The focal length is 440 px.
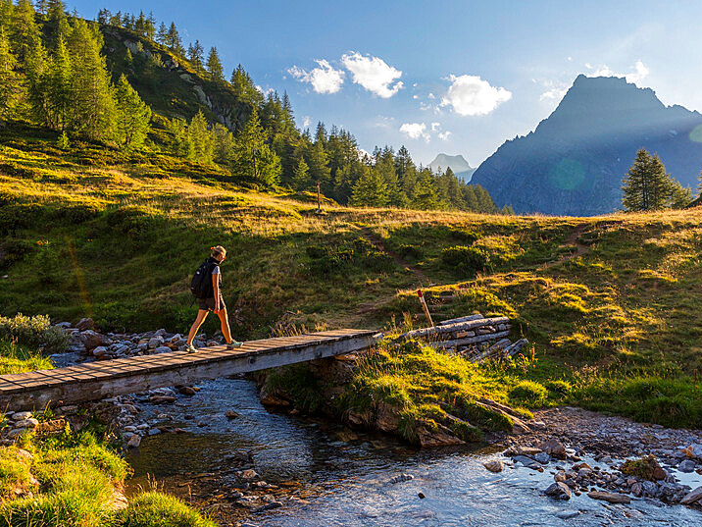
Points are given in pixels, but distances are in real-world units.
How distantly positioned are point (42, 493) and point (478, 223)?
3552 centimetres

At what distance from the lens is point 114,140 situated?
76.1 meters

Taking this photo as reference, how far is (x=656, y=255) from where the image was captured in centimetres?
2734

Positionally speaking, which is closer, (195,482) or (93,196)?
(195,482)

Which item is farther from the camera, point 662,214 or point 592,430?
point 662,214

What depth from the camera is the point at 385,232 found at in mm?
35254

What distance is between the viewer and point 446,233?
1398 inches

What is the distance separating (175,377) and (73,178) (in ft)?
161

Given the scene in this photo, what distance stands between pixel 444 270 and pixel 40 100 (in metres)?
78.1

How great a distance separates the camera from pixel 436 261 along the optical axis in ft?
97.3

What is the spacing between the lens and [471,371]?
15.6 meters

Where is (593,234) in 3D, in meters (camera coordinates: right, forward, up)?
(17.01, 32.00, 2.13)

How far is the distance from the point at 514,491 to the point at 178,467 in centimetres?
749

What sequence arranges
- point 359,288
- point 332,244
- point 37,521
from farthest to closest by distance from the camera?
1. point 332,244
2. point 359,288
3. point 37,521

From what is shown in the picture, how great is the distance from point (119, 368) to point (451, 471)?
809 centimetres

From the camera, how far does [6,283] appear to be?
2788 centimetres

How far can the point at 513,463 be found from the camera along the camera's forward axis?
10977 millimetres

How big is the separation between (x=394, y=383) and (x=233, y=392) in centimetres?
704

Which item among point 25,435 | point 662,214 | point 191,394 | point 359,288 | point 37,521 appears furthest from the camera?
point 662,214

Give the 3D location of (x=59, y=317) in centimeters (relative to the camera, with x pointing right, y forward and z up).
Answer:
(-1648, 2457, -302)

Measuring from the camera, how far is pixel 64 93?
236 ft

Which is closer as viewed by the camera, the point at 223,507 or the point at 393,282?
the point at 223,507

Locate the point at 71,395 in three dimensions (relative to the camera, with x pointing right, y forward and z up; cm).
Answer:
(-594, 933, -279)
